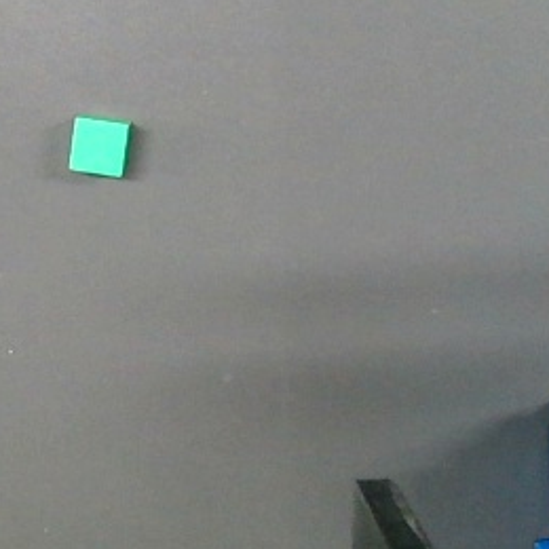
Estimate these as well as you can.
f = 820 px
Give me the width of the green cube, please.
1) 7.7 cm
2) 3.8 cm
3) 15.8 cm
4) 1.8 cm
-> 2)
